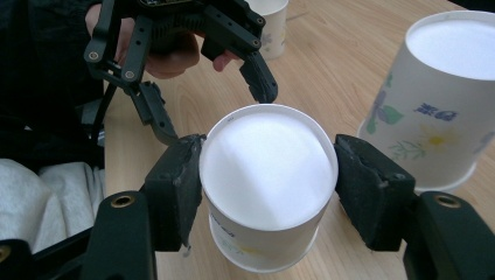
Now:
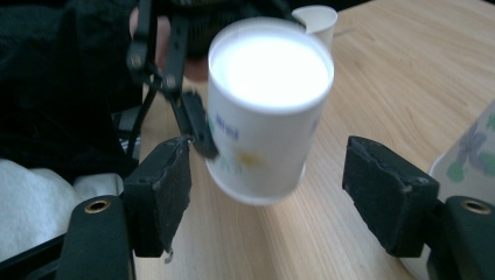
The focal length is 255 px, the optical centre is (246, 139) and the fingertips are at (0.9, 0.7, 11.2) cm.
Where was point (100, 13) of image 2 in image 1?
[55, 5]
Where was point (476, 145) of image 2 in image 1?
[381, 101]
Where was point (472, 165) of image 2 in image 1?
[379, 117]
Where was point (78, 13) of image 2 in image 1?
[31, 4]
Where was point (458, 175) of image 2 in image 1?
[372, 128]
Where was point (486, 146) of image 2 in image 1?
[386, 100]
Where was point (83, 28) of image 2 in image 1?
[36, 20]
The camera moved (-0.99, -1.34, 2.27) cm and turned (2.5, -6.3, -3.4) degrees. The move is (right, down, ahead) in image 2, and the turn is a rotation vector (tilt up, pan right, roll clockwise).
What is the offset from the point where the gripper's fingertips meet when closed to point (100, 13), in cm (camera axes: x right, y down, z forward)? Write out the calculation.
Match in image 1: (55, 5)
Lens distortion: small
Corrected for the turn = (55, 5) rotated by (-2.5, 6.3, 3.4) degrees = (106, 18)
Shift in x = 106 − 100 = 6 px, too small to triangulate
Estimated depth ≈ 24.6 cm
Right of the camera ≈ -14.3 cm
Down from the camera ≈ -12.4 cm
Offset = (right, down, depth) − fingertips = (-14.3, -12.4, 24.6) − (0.9, 0.7, 11.2) = (-15.2, -13.1, 13.4) cm
Would the fingertips close on that exact spot? no
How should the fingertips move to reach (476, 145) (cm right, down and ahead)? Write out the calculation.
Match in image 1: (381, 101)
Lens distortion: small
Corrected for the turn = (381, 101) rotated by (-2.5, 6.3, 3.4) degrees = (420, 120)
Shift in x = 420 − 476 = -56 px
Pixels from centre = 420 − 246 = 174 px
Depth = (focal length × move right − pixels from centre × move ahead) / shift = (255 × (-0.99) − 174 × 2.27) / (-56) = (-252.45 − 394.98) / (-56) = -647.43 / (-56) = 11.6 cm
Right of the camera = (x − centre x) × depth / focal length = (476 − 246) × 11.6 / 255 = 10.5 cm
Down from the camera = (y − centre y) × depth / focal length = (145 − 139) × 11.6 / 255 = 0.3 cm
Offset = (right, down, depth) − fingertips = (10.5, 0.3, 11.6) − (0.9, 0.7, 11.2) = (9.6, -0.4, 0.4) cm
Would the fingertips close on that exact spot? no
